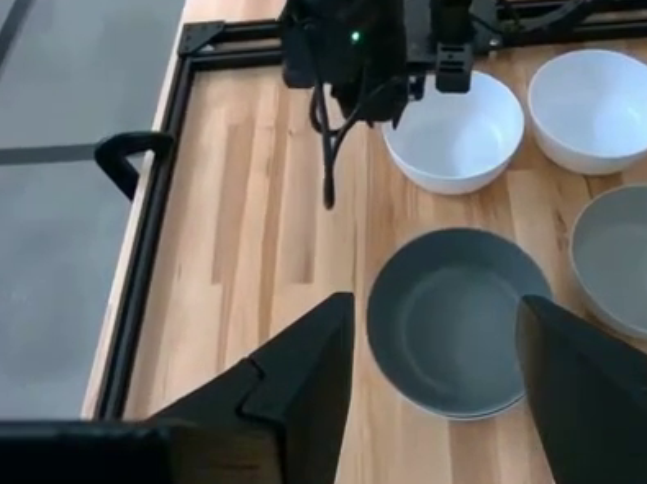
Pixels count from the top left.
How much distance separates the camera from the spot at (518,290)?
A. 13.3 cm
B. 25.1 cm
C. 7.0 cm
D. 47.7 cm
D.

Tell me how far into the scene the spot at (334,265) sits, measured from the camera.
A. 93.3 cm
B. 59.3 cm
B.

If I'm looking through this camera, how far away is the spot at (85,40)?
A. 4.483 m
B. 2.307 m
B.

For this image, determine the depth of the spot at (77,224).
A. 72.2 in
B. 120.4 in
A.

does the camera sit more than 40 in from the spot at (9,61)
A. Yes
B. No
A.

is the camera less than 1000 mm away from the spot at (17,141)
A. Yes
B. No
B.

